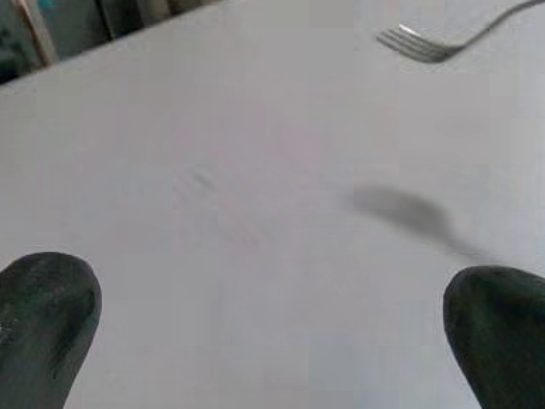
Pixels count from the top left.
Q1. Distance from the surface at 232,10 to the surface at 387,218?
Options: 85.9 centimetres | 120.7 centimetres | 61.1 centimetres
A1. 61.1 centimetres

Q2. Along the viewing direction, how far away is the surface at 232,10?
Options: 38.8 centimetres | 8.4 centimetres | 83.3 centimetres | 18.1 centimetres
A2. 83.3 centimetres

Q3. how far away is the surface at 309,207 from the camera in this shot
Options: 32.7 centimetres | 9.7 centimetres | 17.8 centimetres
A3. 32.7 centimetres

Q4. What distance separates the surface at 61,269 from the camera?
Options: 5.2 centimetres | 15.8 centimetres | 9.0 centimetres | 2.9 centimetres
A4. 9.0 centimetres

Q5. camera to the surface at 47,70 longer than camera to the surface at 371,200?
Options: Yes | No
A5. Yes

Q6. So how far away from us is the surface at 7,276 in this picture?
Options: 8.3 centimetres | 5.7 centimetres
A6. 8.3 centimetres

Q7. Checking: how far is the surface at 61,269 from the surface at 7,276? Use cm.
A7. 0.9 centimetres

